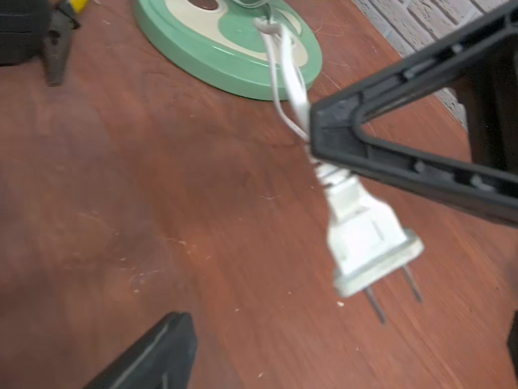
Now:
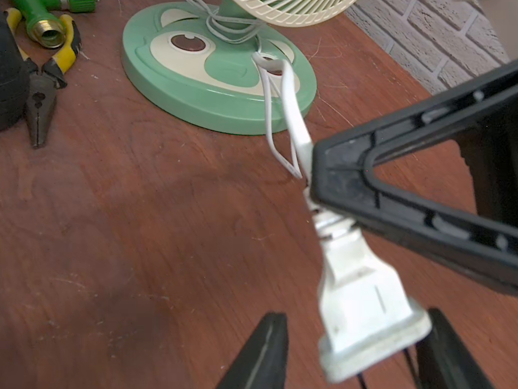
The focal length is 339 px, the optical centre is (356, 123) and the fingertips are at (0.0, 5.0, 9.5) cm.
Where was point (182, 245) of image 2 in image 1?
[196, 196]
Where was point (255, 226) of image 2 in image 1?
[265, 185]
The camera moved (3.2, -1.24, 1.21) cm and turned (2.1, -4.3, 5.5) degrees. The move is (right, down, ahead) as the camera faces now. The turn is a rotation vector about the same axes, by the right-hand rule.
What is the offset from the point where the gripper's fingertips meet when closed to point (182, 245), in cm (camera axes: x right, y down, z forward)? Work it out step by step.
Match in image 1: (196, 196)
Lens distortion: small
Corrected for the turn = (196, 196) rotated by (-2.1, 4.3, -5.5) degrees = (233, 220)
Disparity in x = 233 - 182 = 51 px
Pixels from centre = 233 - 356 = -123 px
Depth = (focal length · move right - pixels from centre · move ahead) / disparity = (339 · 3.2 - (-123) · 1.21) / 51 = (1084.8 - (-148.83)) / 51 = 1233.63 / 51 = 24.2 cm
Right of the camera ≈ -12.5 cm
Down from the camera ≈ 8.1 cm
From the fingertips = (right, down, depth) - fingertips = (-12.5, 8.1, 24.2) - (0.0, 5.0, 9.5) = (-12.5, 3.1, 14.7) cm
Between the fingers? no
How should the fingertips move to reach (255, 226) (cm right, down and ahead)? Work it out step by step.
Match in image 1: (265, 185)
Lens distortion: small
Corrected for the turn = (265, 185) rotated by (-2.1, 4.3, -5.5) degrees = (298, 204)
Disparity in x = 298 - 255 = 43 px
Pixels from centre = 298 - 356 = -58 px
Depth = (focal length · move right - pixels from centre · move ahead) / disparity = (339 · 3.2 - (-58) · 1.21) / 43 = (1084.8 - (-70.18)) / 43 = 1154.98 / 43 = 26.9 cm
Right of the camera ≈ -8.1 cm
Down from the camera ≈ 7.6 cm
From the fingertips = (right, down, depth) - fingertips = (-8.1, 7.6, 26.9) - (0.0, 5.0, 9.5) = (-8.1, 2.6, 17.4) cm
Between the fingers? no
